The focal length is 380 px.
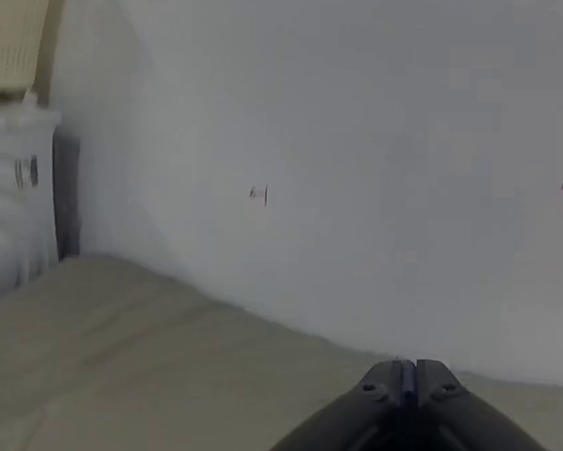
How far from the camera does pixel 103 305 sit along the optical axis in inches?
29.20

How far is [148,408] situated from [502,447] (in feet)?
1.936

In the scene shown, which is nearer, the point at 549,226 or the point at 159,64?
the point at 549,226

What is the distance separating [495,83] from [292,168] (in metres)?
0.449

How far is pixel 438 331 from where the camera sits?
2.570 ft

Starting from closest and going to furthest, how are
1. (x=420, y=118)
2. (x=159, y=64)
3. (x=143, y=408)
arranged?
(x=143, y=408)
(x=420, y=118)
(x=159, y=64)

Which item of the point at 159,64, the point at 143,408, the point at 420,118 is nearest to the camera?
the point at 143,408

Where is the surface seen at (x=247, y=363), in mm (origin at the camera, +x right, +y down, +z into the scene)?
(-71, 247, 680)

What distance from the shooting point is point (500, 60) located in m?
0.586

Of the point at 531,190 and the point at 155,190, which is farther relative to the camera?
the point at 155,190

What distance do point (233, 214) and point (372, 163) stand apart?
35.1cm

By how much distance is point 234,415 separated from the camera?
557 millimetres

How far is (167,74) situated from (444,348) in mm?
921

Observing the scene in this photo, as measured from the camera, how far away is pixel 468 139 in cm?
65.3

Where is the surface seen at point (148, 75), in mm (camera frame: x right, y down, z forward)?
(-355, -362, 907)

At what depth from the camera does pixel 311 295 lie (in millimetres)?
880

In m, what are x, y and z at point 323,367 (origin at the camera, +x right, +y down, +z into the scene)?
(0.067, 0.268, 0.696)

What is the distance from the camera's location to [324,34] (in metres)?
0.710

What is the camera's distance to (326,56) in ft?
2.362

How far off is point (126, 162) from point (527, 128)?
38.35 inches

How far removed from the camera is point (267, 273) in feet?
2.981

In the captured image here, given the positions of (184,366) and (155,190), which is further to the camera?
(155,190)

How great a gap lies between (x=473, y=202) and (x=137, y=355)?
2.269 feet
